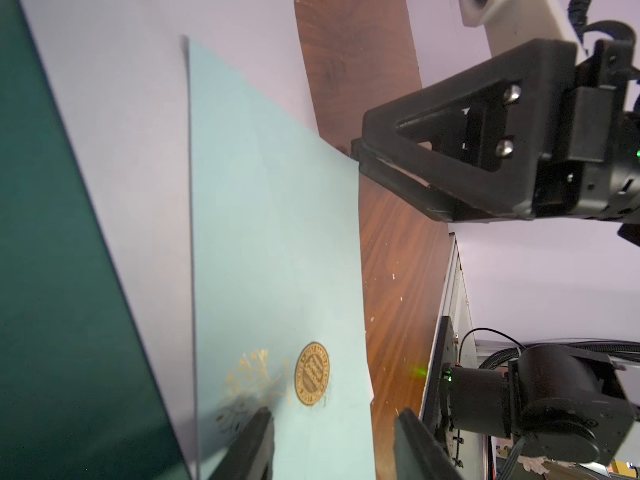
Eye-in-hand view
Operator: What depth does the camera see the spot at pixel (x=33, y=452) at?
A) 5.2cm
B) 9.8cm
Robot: A
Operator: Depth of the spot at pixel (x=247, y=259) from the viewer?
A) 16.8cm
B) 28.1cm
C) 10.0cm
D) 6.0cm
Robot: C
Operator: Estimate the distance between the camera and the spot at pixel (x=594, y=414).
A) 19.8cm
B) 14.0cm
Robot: A
